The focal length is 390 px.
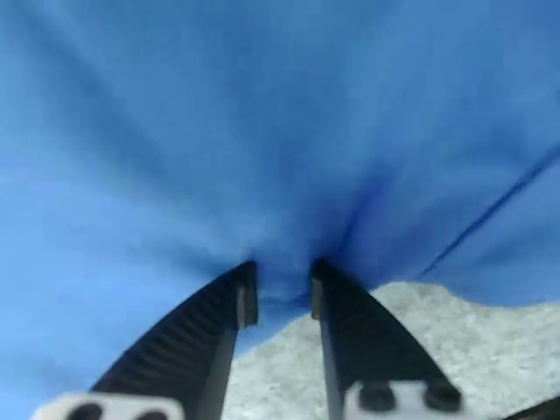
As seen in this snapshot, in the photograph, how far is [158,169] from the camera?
109 millimetres

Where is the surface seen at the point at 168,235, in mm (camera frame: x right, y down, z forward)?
(-34, 8, 121)

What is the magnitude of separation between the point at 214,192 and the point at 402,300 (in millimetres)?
79

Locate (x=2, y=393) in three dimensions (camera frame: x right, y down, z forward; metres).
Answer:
(-0.106, 0.070, 0.150)

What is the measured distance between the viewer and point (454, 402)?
2.89 inches

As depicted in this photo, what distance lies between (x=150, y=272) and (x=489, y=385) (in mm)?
163

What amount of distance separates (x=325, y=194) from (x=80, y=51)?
71 millimetres

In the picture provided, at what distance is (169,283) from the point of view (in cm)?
12.9

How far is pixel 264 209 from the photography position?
11.8cm

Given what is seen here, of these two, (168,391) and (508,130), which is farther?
(508,130)

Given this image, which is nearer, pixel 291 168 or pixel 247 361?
pixel 291 168

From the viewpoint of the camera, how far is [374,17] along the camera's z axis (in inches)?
3.52

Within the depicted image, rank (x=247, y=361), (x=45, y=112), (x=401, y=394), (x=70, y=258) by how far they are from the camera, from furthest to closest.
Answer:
(x=247, y=361)
(x=70, y=258)
(x=45, y=112)
(x=401, y=394)

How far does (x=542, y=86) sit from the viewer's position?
98 mm

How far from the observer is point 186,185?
0.113m

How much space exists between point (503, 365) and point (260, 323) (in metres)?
0.116

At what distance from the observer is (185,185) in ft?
0.369

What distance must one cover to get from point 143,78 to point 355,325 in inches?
3.17

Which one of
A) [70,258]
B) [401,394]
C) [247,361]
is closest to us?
[401,394]

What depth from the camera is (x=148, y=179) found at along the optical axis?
0.363ft

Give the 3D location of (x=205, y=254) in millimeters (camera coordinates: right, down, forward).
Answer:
(-23, 14, 125)

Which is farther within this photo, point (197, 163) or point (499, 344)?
point (499, 344)

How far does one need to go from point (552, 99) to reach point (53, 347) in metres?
0.170
